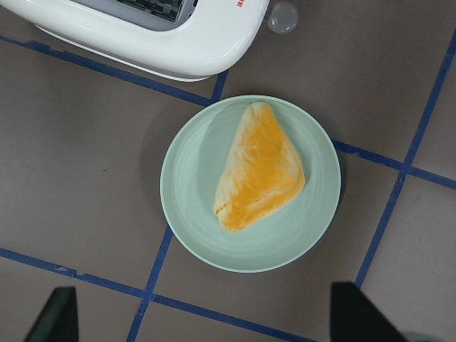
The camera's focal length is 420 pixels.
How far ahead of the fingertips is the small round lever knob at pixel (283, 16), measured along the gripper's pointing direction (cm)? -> Looks like 17.5 cm.
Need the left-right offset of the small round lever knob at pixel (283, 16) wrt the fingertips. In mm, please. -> Something like 75 mm to the right.
